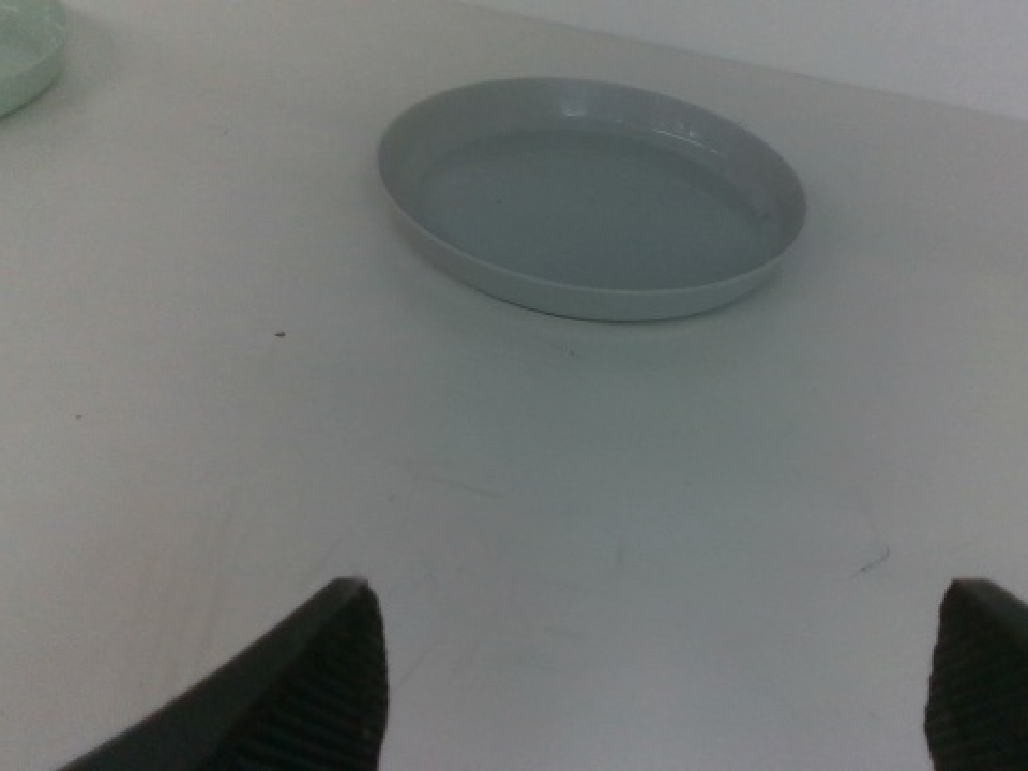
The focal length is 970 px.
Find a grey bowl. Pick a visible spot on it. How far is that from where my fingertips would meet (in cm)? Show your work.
Where the fingertips would meet: pixel (660, 651), depth ≈ 11.9 cm
Grey bowl: pixel (587, 195), depth ≈ 43.7 cm
Ahead = object depth − fingertip depth = 43.7 − 11.9 = 31.8 cm
Right of the fingertips ≈ -1.3 cm
Down from the fingertips ≈ -12.0 cm
Total distance = √(ahead² + right² + down²) = √(31.8² + (-1.3)² + (-12.0)²) = 34.0 cm
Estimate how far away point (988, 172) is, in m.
0.521
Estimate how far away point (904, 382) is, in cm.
36.2
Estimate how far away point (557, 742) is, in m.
0.230
